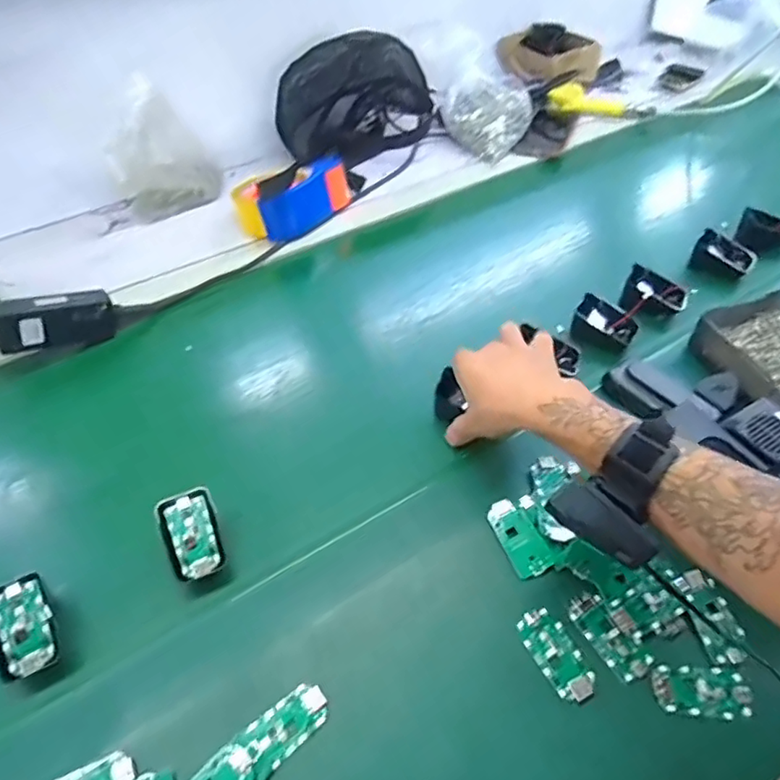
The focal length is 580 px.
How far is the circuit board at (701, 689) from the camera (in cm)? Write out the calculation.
Endpoints: (651, 689), (753, 694)
Actual span ≈ 7.0 cm
Span in the image = sqrt((753 - 651)^2 + (694 - 689)^2) = 102 px
Depth = focal length * actual span / span in the image = 580 * 7.0 / 102 = 39.8 cm
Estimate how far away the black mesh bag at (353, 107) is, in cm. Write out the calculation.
Endpoints: (275, 102), (433, 102)
Actual span ≈ 25.1 cm
Span in the image = 433 - 275 = 158 px
Depth = focal length * actual span / span in the image = 580 * 25.1 / 158 = 92.1 cm
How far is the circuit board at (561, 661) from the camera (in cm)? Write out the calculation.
Endpoints: (528, 611), (587, 700)
Actual span ≈ 7.6 cm
Span in the image = sqrt((587 - 528)^2 + (700 - 611)^2) = 107 px
Depth = focal length * actual span / span in the image = 580 * 7.6 / 107 = 41.2 cm
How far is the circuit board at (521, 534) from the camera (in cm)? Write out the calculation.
Endpoints: (498, 500), (541, 575)
Actual span ≈ 6.9 cm
Span in the image = sqrt((541 - 498)^2 + (575 - 500)^2) = 86 px
Depth = focal length * actual span / span in the image = 580 * 6.9 / 86 = 46.5 cm
